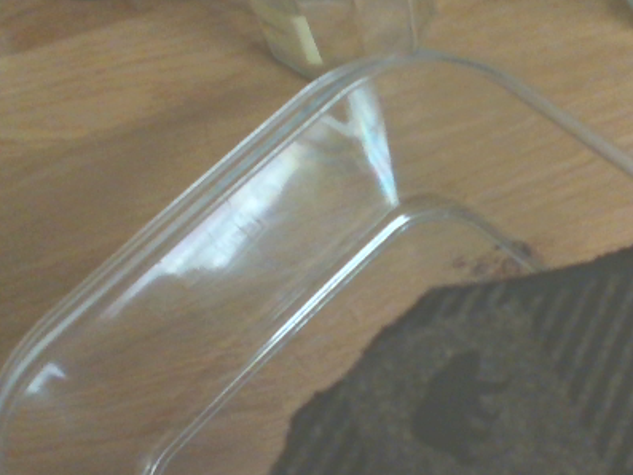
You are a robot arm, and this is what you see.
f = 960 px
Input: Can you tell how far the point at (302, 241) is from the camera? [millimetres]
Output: Roughly 312 mm.
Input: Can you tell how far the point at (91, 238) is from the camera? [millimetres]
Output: Roughly 349 mm.
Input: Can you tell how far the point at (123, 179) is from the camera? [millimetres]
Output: Roughly 359 mm.
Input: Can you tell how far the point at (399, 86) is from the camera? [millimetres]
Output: Roughly 284 mm.
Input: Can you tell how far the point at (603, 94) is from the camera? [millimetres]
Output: Roughly 341 mm.
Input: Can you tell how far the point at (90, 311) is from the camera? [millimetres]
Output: Roughly 259 mm.
